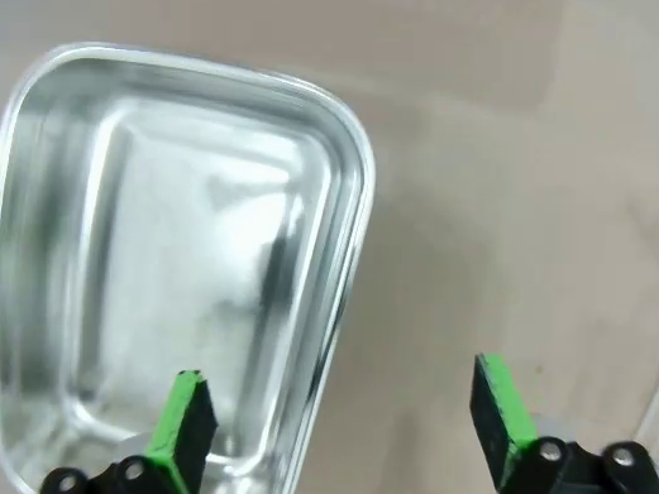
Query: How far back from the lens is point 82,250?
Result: about 18.9 centimetres
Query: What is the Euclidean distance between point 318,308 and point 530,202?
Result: about 10.6 centimetres
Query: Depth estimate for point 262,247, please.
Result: about 19.1 centimetres
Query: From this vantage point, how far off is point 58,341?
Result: about 19.3 centimetres
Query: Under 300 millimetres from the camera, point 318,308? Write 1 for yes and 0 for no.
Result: 1
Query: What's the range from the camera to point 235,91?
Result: about 17.9 centimetres
